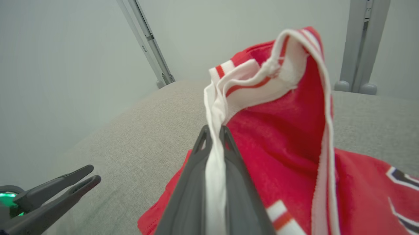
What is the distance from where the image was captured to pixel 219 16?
62.5cm

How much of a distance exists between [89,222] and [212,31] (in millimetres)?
711

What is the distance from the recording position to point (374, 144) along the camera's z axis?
0.19 metres

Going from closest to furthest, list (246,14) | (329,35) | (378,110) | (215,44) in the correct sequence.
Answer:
(378,110) → (329,35) → (246,14) → (215,44)

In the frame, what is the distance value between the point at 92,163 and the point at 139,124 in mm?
134

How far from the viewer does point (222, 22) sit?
2.078 feet

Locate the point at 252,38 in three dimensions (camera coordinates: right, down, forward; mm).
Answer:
(161, -293, 601)

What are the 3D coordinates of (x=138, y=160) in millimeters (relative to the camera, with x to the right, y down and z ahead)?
(-131, 81, 297)

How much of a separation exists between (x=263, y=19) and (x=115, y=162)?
1.963ft

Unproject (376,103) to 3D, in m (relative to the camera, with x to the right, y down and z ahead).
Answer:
(0.269, -0.023, 0.250)

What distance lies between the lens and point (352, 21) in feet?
1.31

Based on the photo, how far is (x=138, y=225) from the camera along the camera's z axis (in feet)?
0.63

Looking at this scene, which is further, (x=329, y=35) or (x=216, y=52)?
(x=216, y=52)

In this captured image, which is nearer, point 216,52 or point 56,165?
point 56,165

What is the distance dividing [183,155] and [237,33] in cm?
54.8

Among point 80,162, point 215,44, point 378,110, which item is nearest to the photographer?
point 378,110

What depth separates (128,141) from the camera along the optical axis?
0.36 meters

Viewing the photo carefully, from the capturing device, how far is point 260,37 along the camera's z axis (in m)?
0.58

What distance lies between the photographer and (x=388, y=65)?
40.1 centimetres

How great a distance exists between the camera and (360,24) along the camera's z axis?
39.3 centimetres

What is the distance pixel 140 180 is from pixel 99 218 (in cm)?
7.4

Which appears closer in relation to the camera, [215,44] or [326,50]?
[326,50]

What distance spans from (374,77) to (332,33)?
173 mm
